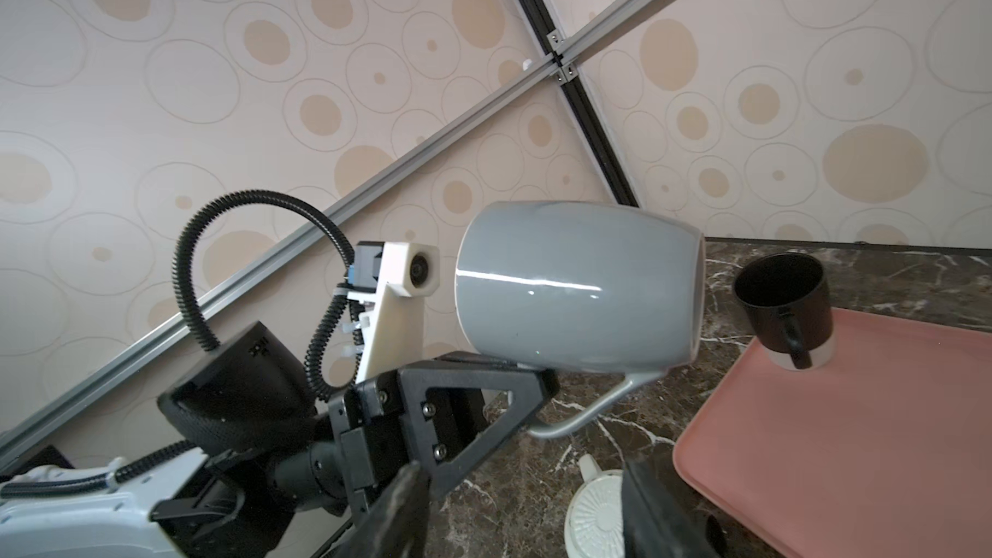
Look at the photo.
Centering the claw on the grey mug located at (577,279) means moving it 0.9 in right and 0.6 in up.
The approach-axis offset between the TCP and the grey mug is 2.9 in.
